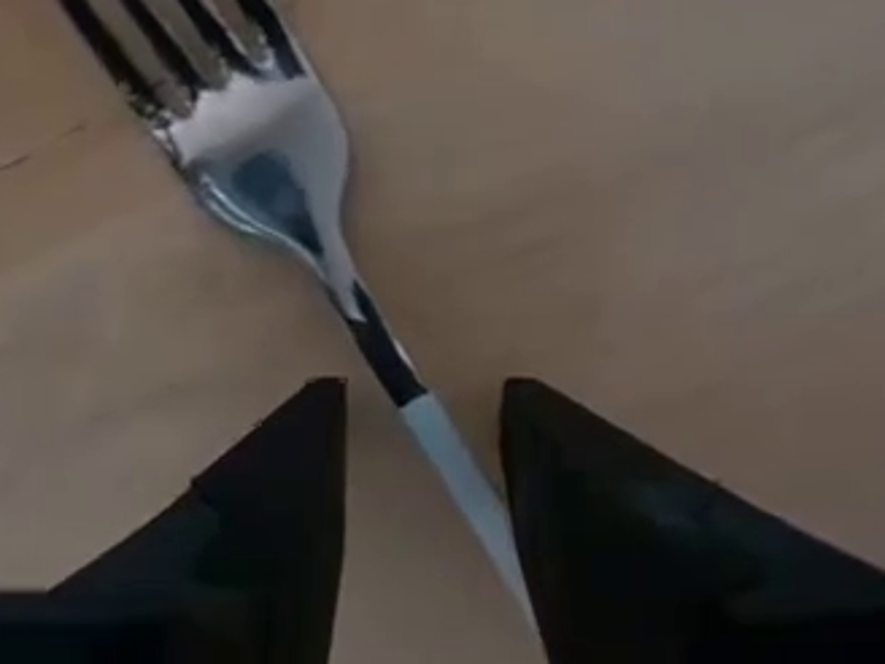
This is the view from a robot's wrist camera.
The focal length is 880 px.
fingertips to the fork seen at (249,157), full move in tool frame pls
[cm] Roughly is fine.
The gripper should go 2 cm to the left, 3 cm up and 1 cm forward.

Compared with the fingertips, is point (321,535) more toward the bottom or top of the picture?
Point (321,535) is closer to the bottom edge than the fingertips.

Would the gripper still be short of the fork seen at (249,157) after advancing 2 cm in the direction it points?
no

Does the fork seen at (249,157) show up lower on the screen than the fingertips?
No.

